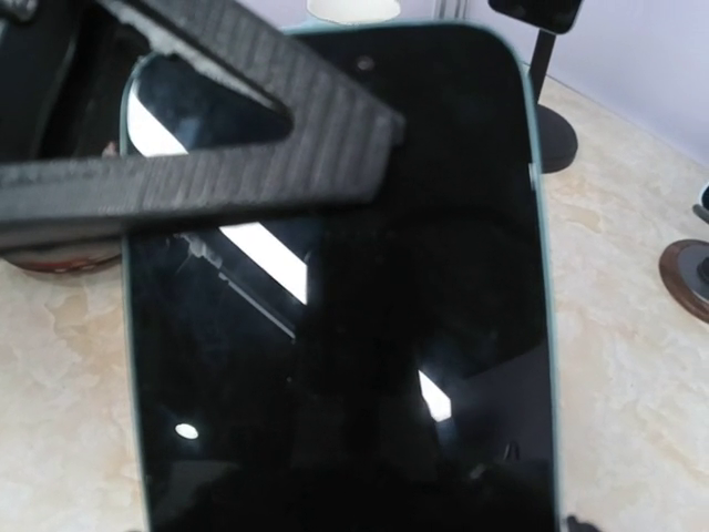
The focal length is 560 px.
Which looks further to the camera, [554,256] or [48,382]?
[554,256]

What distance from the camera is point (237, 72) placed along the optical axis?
81 millimetres

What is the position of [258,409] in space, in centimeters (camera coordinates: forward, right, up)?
(9.4, -1.5, -2.4)

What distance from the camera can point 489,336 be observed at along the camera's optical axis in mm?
94

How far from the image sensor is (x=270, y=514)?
0.300 feet

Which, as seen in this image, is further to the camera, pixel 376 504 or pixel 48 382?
pixel 48 382

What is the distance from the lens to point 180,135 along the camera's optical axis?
0.087m

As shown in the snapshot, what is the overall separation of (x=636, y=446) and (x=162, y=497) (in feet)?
1.009

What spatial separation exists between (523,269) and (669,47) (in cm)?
58.8

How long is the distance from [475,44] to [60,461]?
0.304 metres

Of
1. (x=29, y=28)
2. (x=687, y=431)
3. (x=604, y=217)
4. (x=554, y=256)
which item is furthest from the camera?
(x=604, y=217)

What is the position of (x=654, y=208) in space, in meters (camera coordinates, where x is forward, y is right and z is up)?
(0.470, 0.275, 0.052)

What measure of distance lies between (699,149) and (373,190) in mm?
611

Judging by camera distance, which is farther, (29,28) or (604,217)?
(604,217)

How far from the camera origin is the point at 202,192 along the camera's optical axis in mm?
79

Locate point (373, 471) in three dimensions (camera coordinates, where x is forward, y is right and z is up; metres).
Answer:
(0.092, 0.004, -0.035)

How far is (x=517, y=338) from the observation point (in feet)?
0.311

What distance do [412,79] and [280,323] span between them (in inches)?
1.80

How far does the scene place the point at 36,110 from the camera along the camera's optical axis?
85mm

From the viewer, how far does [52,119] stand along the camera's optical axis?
9.8 centimetres

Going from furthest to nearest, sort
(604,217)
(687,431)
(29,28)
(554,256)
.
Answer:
(604,217) → (554,256) → (687,431) → (29,28)

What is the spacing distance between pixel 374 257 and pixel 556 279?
343 millimetres

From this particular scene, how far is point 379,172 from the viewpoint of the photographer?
0.083m
